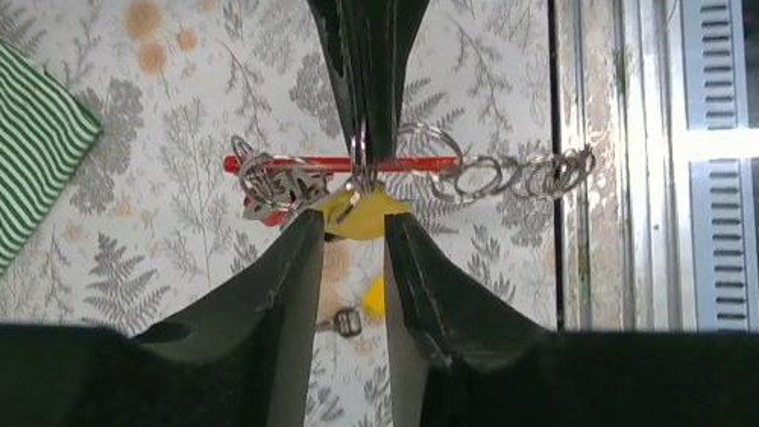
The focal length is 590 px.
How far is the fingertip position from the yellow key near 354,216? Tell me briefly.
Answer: The yellow key near 354,216 lies roughly 0.019 m from the fingertips.
